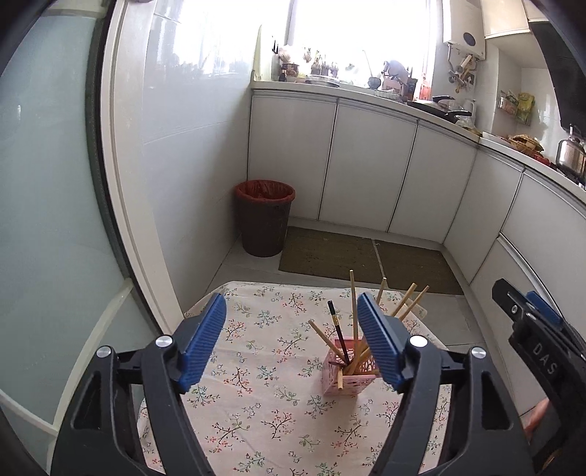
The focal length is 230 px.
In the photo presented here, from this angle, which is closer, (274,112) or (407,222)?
(274,112)

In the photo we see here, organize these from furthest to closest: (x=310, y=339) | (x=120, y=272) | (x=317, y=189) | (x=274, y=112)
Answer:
(x=317, y=189), (x=274, y=112), (x=310, y=339), (x=120, y=272)

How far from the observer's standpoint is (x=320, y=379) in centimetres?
36.1

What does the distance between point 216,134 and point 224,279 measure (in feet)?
1.888

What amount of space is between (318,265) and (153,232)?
2.701 feet

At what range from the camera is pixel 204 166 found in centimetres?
65.7

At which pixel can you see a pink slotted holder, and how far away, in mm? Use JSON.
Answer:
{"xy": [348, 379], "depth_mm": 278}

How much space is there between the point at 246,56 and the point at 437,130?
950 mm

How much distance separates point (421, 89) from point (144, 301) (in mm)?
1879

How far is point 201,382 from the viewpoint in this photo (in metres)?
0.322

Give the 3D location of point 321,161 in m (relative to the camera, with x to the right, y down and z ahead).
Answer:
(0.139, -0.380, 1.041)

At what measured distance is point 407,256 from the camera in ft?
3.857

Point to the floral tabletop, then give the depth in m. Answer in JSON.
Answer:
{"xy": [256, 366], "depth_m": 0.371}

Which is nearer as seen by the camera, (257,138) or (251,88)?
(251,88)

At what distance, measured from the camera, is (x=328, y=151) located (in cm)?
100.8

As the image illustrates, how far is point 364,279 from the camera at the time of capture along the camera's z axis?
0.994 metres

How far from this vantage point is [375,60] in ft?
3.805

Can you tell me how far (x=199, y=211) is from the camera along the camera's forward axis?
694 millimetres

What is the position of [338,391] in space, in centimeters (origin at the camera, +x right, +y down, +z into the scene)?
(7.8, 26.0, 32.0)
